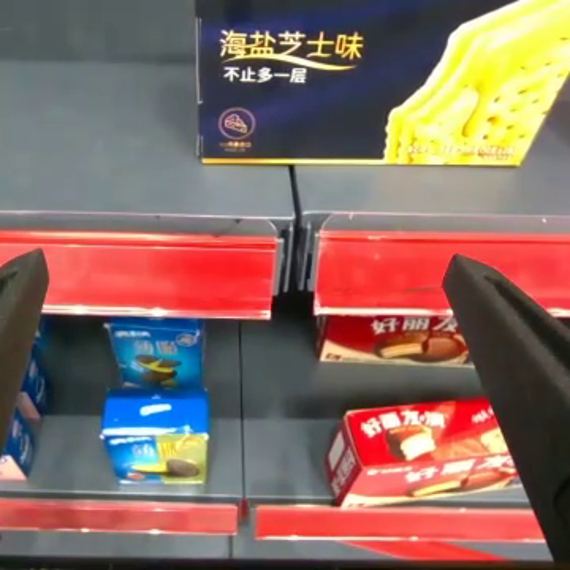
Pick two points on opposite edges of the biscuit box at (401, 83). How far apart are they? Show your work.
Real span ≈ 15.2 cm
Edges: (197, 83), (564, 83)
Span in pixels = 564 - 197 = 367 px
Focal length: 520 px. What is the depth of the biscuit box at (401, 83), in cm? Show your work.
Depth = focal length × real span / span in pixels = 520 × 15.2 / 367 = 21.5 cm
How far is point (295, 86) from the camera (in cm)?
22.0
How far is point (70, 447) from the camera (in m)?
0.555
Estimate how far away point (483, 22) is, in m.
0.196
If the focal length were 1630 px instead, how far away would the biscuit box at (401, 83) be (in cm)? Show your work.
Depth = focal length × real span / span in pixels = 1630 × 15.2 / 367 = 67.5 cm
